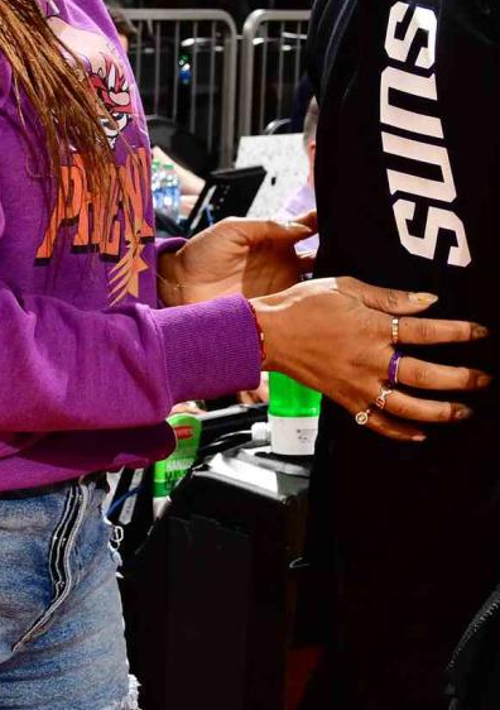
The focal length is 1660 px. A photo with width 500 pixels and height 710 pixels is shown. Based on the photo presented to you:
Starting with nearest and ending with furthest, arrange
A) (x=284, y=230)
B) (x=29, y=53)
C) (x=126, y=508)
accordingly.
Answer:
(x=29, y=53) < (x=284, y=230) < (x=126, y=508)

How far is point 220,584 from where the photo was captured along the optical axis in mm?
2097

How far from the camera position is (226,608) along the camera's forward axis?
2096mm

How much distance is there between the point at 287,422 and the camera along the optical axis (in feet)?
7.14

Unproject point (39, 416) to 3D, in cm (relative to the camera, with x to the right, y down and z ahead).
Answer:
(-18, 5, 139)

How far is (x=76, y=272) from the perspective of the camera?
4.85ft

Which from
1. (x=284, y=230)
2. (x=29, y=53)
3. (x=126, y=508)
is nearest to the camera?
(x=29, y=53)

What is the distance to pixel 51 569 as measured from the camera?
4.90 feet

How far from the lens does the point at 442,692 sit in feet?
4.78

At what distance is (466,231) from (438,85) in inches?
5.0

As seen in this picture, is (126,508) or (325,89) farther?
(126,508)

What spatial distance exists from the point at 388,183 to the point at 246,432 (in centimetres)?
95

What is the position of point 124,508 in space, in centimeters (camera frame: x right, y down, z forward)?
(-16, 20, 213)

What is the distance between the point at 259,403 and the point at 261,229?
0.74 meters

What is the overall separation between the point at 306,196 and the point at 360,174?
4.72 ft

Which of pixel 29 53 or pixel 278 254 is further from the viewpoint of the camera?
pixel 278 254

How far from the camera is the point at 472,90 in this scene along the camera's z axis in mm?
1348

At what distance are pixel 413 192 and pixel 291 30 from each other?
19.1 ft

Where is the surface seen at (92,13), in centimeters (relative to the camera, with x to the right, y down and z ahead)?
(-16, -35, 167)

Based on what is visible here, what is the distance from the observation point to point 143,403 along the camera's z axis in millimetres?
1440

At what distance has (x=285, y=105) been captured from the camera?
271 inches

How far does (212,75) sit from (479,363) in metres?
5.15
